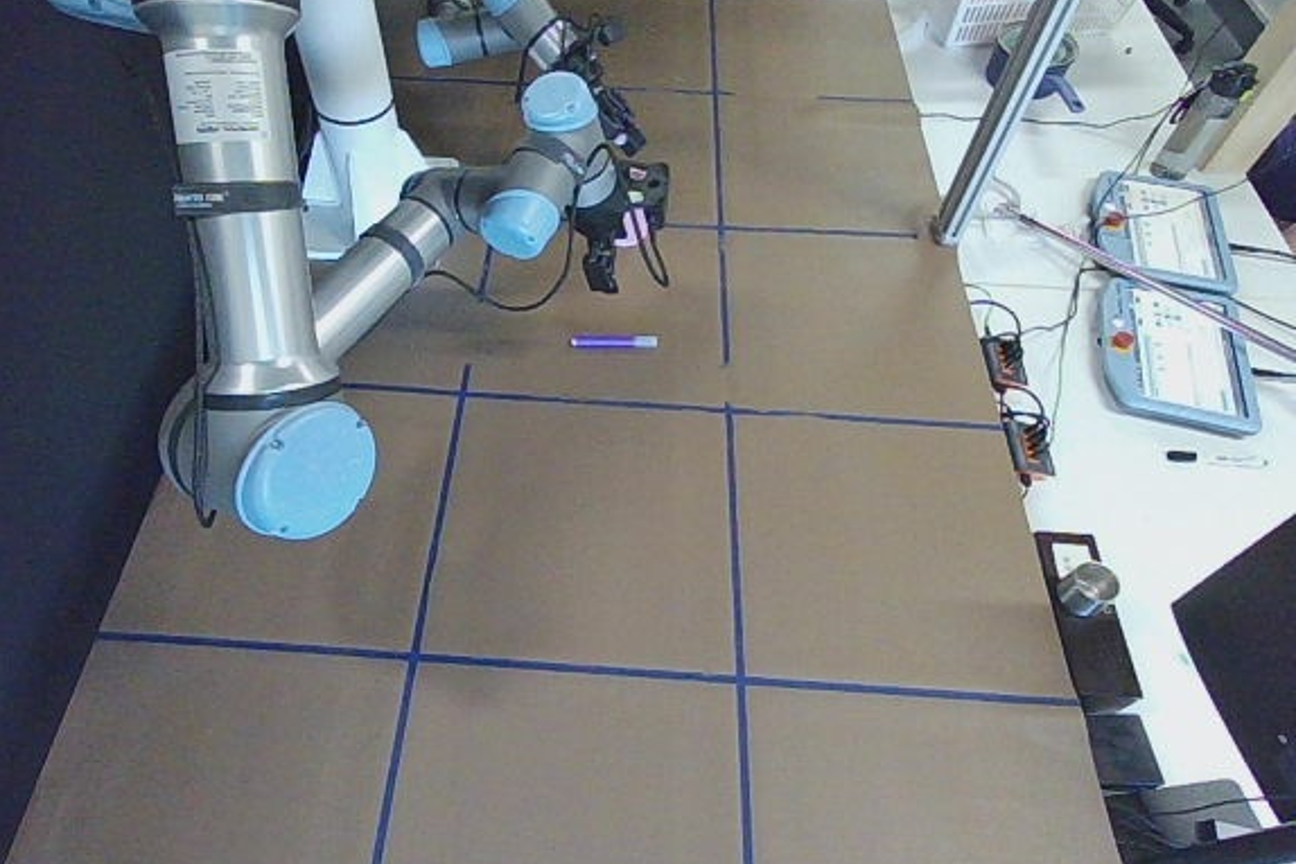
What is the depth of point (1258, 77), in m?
1.57
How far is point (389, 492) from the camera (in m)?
1.15
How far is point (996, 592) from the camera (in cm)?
107.1
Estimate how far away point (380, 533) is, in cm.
111.9
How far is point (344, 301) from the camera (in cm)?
85.5
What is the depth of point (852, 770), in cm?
94.7
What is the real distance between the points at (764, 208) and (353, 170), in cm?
71.3
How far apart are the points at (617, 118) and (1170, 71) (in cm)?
148.5
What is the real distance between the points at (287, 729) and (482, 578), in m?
0.29
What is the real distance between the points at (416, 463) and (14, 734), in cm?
59.7
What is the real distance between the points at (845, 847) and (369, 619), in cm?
61.0
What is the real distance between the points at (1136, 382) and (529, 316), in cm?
99.2
